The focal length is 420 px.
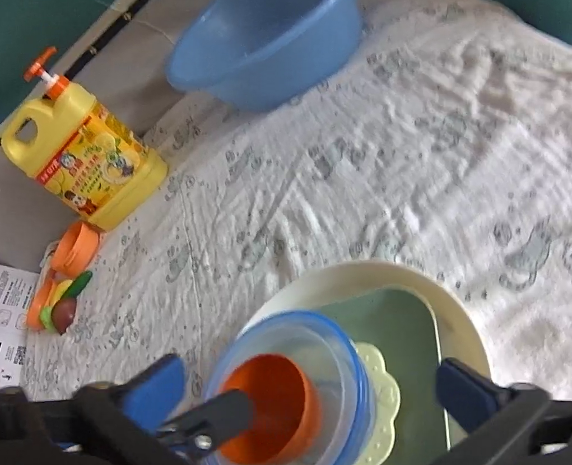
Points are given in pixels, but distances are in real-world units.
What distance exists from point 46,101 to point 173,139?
0.20 meters

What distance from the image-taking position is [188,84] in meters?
0.43

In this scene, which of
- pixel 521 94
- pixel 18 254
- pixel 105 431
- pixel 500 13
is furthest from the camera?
pixel 18 254

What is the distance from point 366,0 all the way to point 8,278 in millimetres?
876

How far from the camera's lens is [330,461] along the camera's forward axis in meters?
0.16

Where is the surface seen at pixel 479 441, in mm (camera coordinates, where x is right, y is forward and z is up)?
(34, 62, -37)

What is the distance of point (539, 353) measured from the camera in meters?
0.17

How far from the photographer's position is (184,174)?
0.51 m

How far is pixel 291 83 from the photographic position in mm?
428

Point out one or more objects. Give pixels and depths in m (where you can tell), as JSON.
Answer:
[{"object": "green square plate", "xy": [406, 339], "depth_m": 0.211}, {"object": "clear blue-rimmed bowl", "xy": [344, 339]}, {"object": "blue basin", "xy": [271, 30]}, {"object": "white round plate", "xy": [461, 305], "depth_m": 0.196}, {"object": "orange cup", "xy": [275, 412], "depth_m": 0.212}, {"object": "pale yellow scalloped plate", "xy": [383, 396], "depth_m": 0.201}]

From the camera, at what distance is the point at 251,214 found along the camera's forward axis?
39.1 centimetres

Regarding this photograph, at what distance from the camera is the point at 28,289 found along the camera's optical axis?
782 millimetres

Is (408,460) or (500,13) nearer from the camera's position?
(408,460)

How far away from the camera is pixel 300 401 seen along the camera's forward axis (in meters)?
0.20

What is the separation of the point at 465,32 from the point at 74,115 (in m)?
0.46

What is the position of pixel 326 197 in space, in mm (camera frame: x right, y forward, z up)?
(33, 339, 29)

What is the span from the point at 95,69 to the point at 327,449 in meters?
0.67

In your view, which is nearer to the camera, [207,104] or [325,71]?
[325,71]
